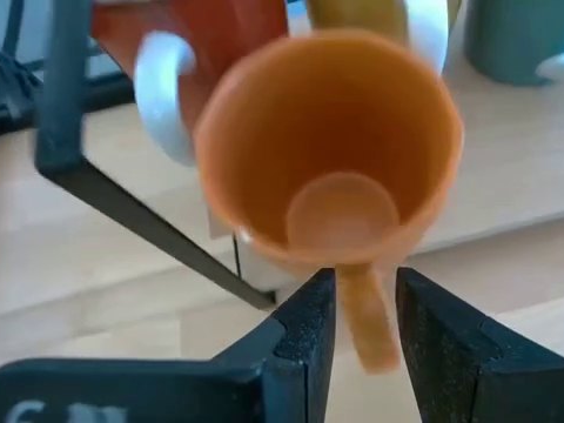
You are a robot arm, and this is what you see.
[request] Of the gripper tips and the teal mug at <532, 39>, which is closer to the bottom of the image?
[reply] The gripper tips.
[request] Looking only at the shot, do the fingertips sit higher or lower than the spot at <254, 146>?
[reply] Lower.
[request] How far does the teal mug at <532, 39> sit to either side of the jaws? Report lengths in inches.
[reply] 4 inches right.
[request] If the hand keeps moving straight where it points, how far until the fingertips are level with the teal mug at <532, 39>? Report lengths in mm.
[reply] 135 millimetres.
